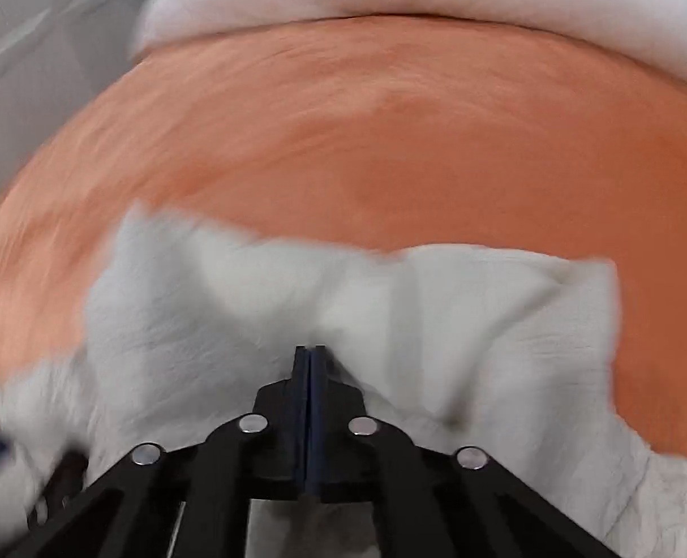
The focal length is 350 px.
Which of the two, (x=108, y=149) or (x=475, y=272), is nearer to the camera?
(x=475, y=272)

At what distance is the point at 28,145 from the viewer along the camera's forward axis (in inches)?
28.73

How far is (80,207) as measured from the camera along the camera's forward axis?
0.873 feet

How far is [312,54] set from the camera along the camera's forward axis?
387 millimetres

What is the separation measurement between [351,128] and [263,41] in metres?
0.378

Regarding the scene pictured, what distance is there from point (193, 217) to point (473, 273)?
18.1cm

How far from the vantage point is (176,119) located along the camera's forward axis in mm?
335

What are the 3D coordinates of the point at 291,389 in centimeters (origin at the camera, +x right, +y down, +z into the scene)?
(-1.6, 3.4, 10.3)

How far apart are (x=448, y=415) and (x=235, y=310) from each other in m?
0.104

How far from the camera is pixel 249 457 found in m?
0.071

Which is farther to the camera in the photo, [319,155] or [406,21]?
[406,21]

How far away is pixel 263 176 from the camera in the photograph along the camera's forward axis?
0.236 metres

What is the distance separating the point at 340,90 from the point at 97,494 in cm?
34.4

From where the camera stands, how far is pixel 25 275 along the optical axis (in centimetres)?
22.4

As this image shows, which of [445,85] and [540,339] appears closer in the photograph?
[540,339]

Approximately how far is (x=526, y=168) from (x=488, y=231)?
0.070m

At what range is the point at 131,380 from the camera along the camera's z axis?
0.430ft

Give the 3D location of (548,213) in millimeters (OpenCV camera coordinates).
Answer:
(122, -37, 180)

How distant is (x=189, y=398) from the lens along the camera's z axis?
129 mm

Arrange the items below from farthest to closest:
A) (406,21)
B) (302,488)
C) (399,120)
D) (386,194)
(406,21) > (399,120) > (386,194) > (302,488)

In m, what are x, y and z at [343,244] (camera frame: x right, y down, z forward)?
(0.000, -0.018, 0.188)

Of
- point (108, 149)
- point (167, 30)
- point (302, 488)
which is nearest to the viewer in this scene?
point (302, 488)

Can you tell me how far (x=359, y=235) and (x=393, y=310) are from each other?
0.199 ft
